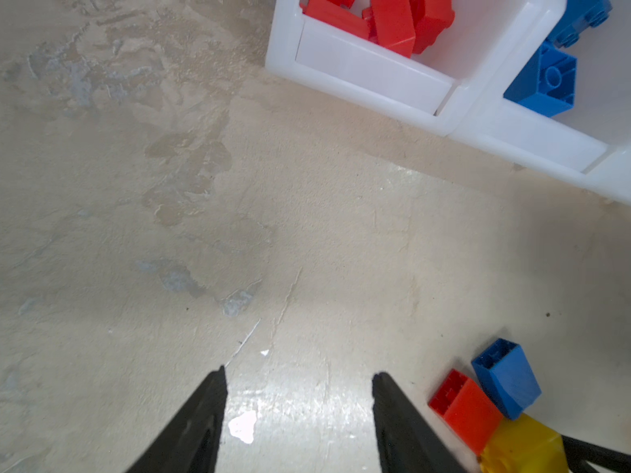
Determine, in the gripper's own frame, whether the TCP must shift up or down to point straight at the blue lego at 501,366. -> For pointing at the blue lego at 501,366, the required vertical shift in the gripper's own frame is down.
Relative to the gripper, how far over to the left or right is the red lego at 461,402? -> Roughly 0.107 metres right for the red lego at 461,402.
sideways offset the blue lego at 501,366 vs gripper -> Looks like 0.139 metres right.
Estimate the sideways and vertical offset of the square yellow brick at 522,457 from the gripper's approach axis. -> The alignment correction needed for the square yellow brick at 522,457 in the gripper's own frame is 0.140 metres right and 0.105 metres down.
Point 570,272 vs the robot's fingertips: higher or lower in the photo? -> In the photo, point 570,272 appears higher than the robot's fingertips.
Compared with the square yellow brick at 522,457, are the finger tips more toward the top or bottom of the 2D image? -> The finger tips are closer to the top edge than the square yellow brick at 522,457.
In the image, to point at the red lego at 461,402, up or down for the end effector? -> Go down.
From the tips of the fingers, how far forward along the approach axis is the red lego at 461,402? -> Something like 0.052 metres.
